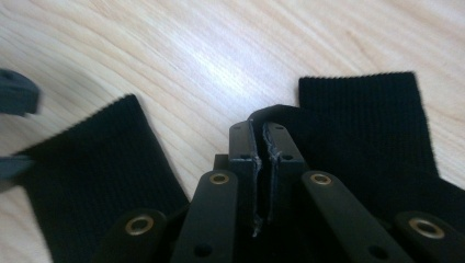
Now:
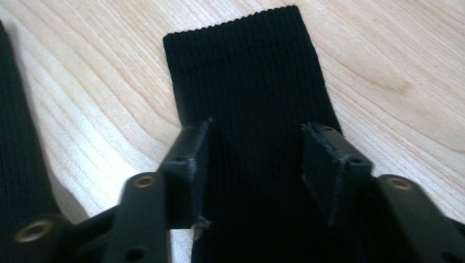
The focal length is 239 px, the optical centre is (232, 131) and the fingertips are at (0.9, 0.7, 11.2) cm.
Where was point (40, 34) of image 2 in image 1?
[164, 102]
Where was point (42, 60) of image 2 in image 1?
[172, 126]
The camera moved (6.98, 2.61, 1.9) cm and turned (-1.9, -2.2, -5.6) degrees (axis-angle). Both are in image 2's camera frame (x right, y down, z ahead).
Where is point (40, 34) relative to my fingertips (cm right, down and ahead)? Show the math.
Match in image 1: (164, 102)
Lens distortion: small
Without the rotation = (164, 102) rotated by (1.9, 2.2, 5.6) degrees = (177, 88)
Parallax in x = 177 - 40 = 137 px
Pixels from centre = 177 - 232 = -55 px
Depth = (focal length · move right - pixels from centre · move ahead) / parallax = (239 · 6.98 - (-55) · 1.9) / 137 = (1668.22 - (-104.5)) / 137 = 1772.72 / 137 = 12.9 cm
Right of the camera ≈ -10.5 cm
Down from the camera ≈ -5.3 cm
Offset = (right, down, depth) - fingertips = (-10.5, -5.3, 12.9) - (0.9, 0.7, 11.2) = (-11.4, -6.0, 1.7) cm
Is that point where the fingertips would close? no
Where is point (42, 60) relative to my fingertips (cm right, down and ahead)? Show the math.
Match in image 1: (172, 126)
Lens distortion: small
Without the rotation = (172, 126) rotated by (1.9, 2.2, 5.6) degrees = (183, 113)
Parallax in x = 183 - 42 = 141 px
Pixels from centre = 183 - 232 = -49 px
Depth = (focal length · move right - pixels from centre · move ahead) / parallax = (239 · 6.98 - (-49) · 1.9) / 141 = (1668.22 - (-93.1)) / 141 = 1761.32 / 141 = 12.5 cm
Right of the camera = (x - centre x) · depth / focal length = (42 - 232) · 12.5 / 239 = -9.9 cm
Down from the camera = (y - centre y) · depth / focal length = (60 - 131) · 12.5 / 239 = -3.7 cm
Offset = (right, down, depth) - fingertips = (-9.9, -3.7, 12.5) - (0.9, 0.7, 11.2) = (-10.8, -4.4, 1.3) cm
Is that point where the fingertips would close? no
